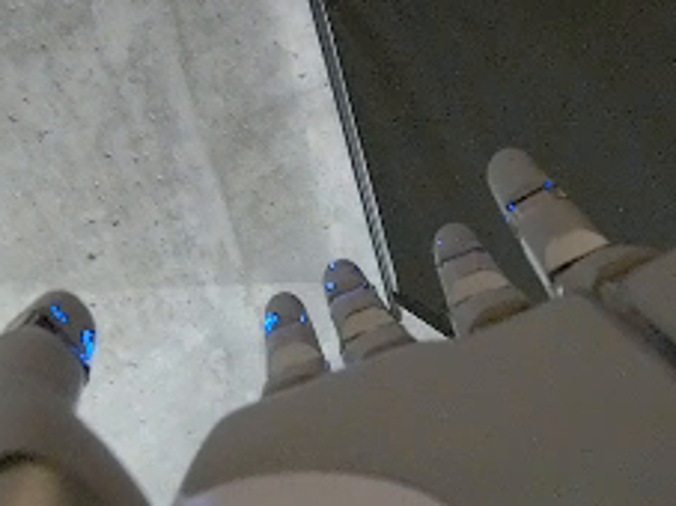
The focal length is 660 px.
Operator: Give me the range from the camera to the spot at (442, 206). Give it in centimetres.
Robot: Approx. 92.4 cm.
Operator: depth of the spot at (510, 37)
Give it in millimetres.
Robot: Approx. 686 mm.
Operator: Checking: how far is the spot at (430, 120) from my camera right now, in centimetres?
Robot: Approx. 85.9 cm.
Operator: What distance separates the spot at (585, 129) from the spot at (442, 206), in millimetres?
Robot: Approx. 284 mm.
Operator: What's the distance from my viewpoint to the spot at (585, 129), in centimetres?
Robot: Approx. 66.4 cm.
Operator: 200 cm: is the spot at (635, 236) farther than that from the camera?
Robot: No.
